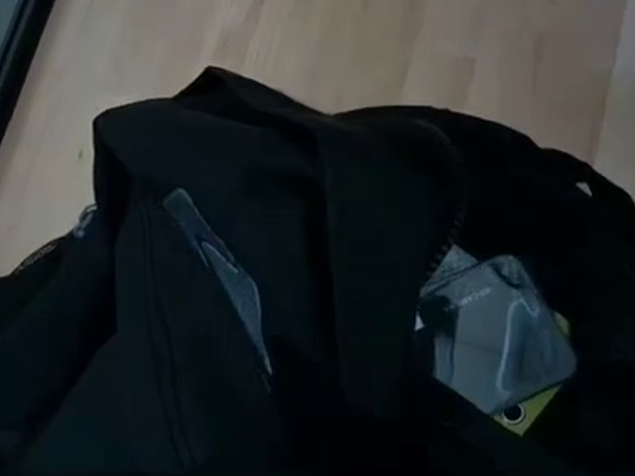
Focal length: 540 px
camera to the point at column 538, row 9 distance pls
0.391 m

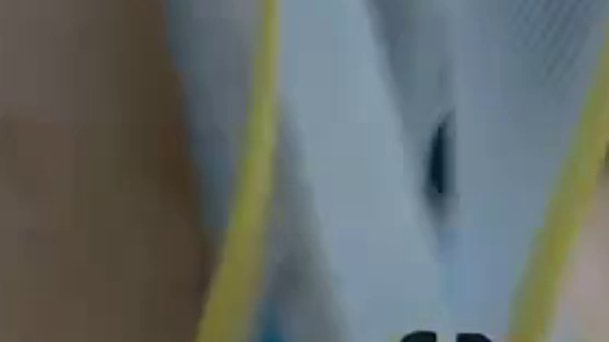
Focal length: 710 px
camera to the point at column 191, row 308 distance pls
0.245 m

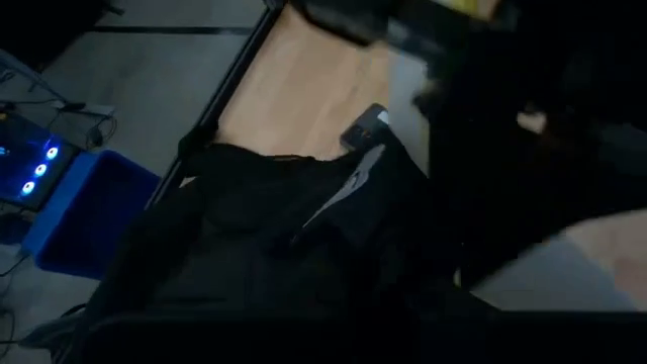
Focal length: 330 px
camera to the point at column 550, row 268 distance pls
0.301 m

